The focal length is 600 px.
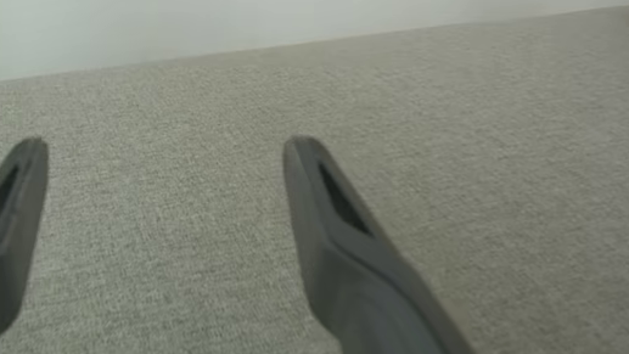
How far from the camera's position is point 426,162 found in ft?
0.85

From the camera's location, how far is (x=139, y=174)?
0.741ft

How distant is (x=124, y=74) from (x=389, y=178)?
16.2 cm

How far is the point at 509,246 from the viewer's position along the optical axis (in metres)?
0.22

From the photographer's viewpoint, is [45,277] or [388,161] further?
[388,161]

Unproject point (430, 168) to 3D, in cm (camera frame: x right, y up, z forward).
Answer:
(4.3, 0.4, 25.6)

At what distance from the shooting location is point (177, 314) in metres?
0.17

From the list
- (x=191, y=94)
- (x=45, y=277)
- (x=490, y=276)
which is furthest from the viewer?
(x=191, y=94)

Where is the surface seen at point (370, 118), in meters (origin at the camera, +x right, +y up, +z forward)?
(0.024, 0.027, 0.289)

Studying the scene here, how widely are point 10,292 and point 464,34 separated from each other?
388 millimetres

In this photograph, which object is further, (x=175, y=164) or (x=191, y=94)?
(x=191, y=94)

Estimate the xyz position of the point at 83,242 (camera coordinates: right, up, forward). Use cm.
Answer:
(-7.5, -2.3, 18.8)

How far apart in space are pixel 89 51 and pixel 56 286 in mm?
340

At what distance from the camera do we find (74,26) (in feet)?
1.46

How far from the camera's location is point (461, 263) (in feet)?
0.69

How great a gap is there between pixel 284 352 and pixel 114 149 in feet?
0.38

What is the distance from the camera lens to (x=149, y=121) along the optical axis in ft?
0.87

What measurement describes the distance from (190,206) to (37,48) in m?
0.31

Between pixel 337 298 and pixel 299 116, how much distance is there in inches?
8.03

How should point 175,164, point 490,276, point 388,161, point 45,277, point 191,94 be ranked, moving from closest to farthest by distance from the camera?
point 45,277, point 490,276, point 175,164, point 388,161, point 191,94

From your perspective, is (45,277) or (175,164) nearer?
(45,277)

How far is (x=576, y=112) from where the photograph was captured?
0.32 metres

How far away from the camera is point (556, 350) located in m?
0.19
